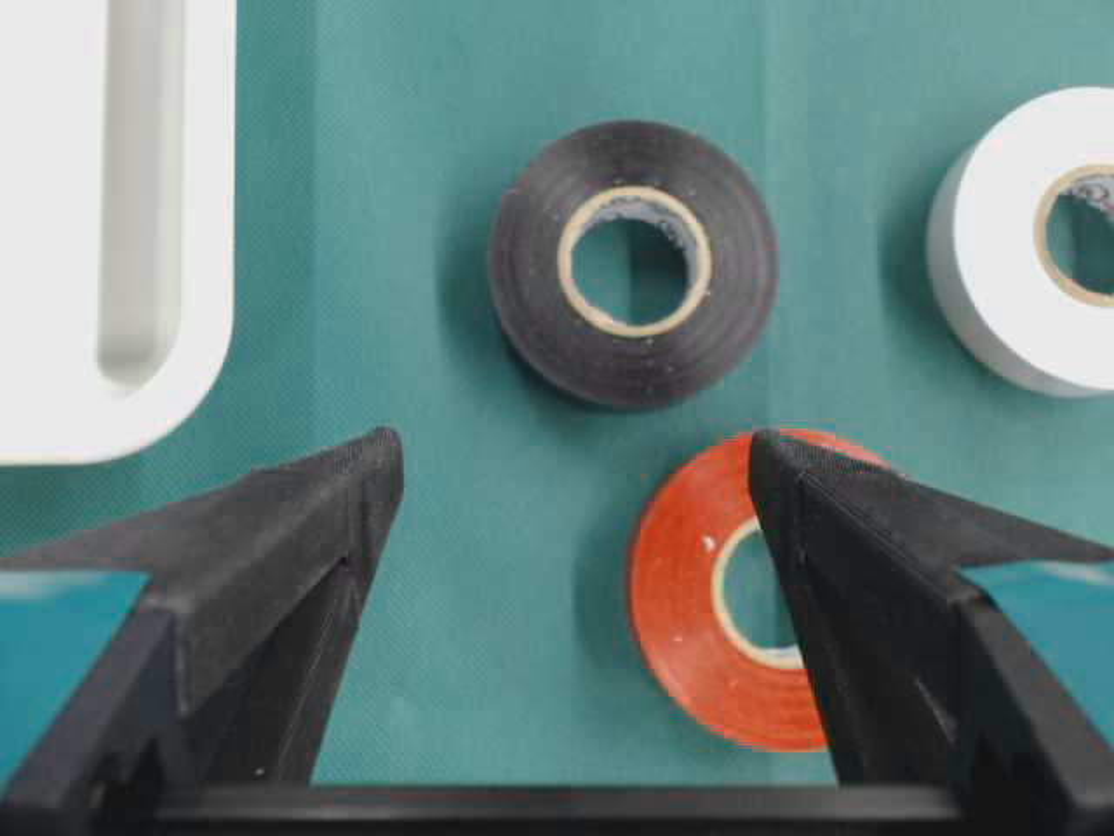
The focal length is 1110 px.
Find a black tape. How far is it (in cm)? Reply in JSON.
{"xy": [613, 370], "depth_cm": 26.0}
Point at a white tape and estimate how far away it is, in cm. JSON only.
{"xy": [1041, 330], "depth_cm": 26.7}
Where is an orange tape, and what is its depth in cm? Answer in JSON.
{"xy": [749, 692], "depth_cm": 25.3}
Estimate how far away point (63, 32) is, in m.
0.277
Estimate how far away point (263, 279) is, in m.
0.275
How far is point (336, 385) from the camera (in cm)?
27.3
